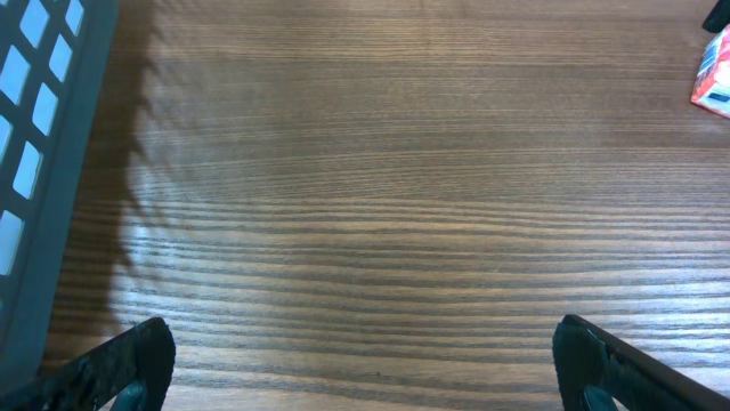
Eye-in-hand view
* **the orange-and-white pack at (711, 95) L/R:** Right.
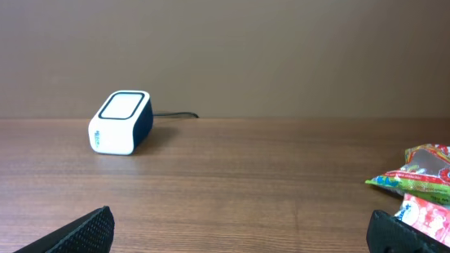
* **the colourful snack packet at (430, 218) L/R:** Right.
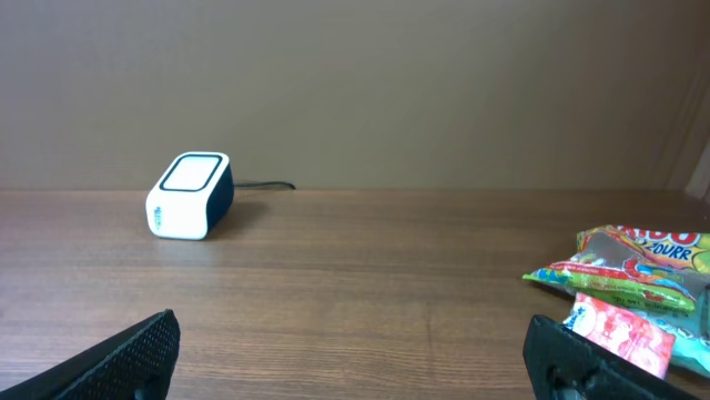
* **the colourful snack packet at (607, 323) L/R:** Right.
